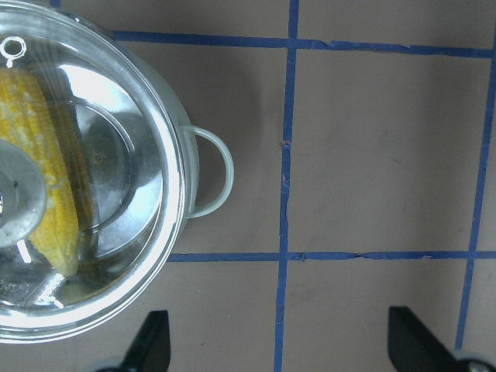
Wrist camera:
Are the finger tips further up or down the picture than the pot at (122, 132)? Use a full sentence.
In the picture, the finger tips appear further down.

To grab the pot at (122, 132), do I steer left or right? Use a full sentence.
To center on the pot, the arm must translate left.

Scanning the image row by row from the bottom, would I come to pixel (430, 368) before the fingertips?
Yes.

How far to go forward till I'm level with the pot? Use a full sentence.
To be level with the pot, the gripper must still advance 0.186 metres.

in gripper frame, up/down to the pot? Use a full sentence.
Seen from the wrist camera, the pot sits off the gripper axis vertically, at 0.092 metres up.

